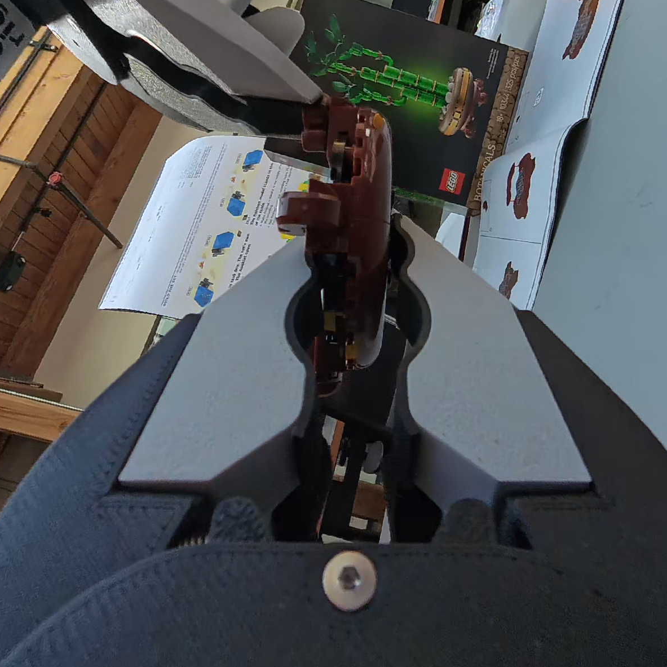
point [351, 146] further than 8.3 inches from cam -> No
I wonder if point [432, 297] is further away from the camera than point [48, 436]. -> No
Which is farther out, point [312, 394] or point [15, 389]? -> Point [15, 389] is further.
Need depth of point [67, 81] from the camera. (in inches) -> I'd say 126.4 inches.
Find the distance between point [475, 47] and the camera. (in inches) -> 17.9 inches or so.
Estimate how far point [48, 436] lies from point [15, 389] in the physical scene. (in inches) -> roughly 43.2 inches
